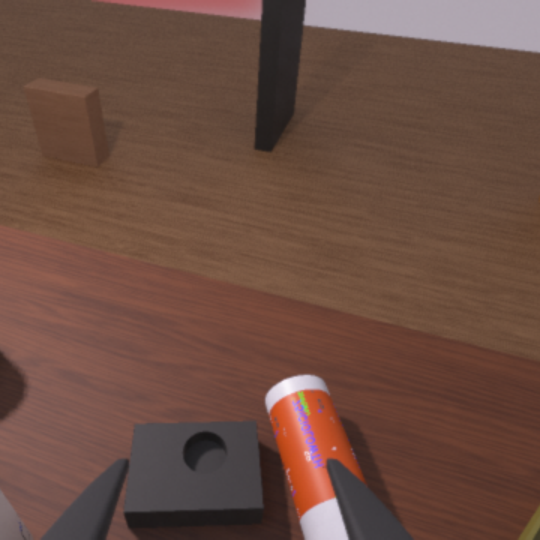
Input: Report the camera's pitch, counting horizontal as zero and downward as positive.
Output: About 42 degrees.
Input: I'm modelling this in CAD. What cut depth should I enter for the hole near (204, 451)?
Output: About 16 millimetres.
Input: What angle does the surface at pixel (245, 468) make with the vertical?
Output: About 90 degrees.
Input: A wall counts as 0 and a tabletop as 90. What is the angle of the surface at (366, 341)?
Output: About 90 degrees.
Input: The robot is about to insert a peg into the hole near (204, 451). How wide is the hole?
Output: About 38 millimetres.
